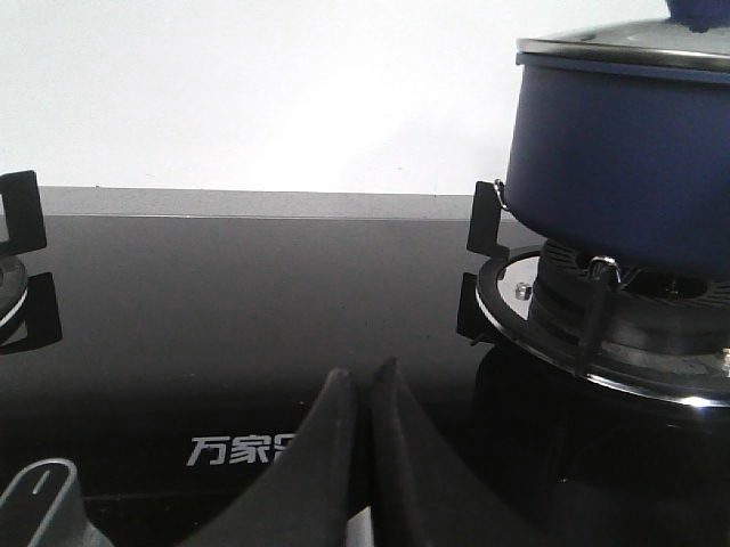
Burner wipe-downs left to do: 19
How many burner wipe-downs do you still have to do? I still have 19 burner wipe-downs to do.
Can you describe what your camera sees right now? A pot with a lid sits on the right-hand burner of a glossy gas stove, with part of another burner at the left edge and a light wall behind.
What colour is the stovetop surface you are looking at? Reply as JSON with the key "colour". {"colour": "black"}
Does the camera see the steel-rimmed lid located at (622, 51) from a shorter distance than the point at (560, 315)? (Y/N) Y
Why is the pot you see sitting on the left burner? It isn't; the pot is on the right burner.
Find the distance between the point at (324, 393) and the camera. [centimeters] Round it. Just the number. 10
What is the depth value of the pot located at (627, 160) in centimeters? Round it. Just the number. 24
